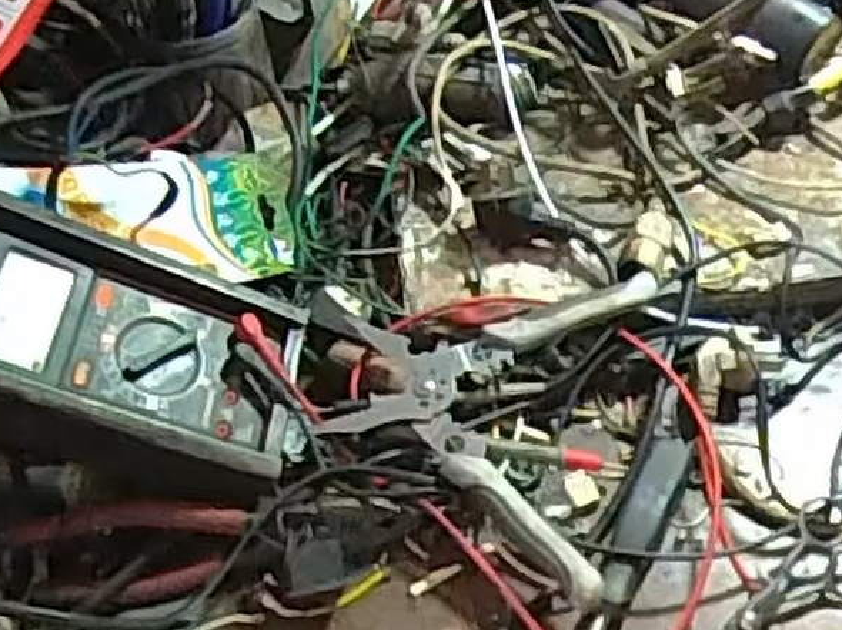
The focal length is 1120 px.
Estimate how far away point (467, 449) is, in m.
0.56
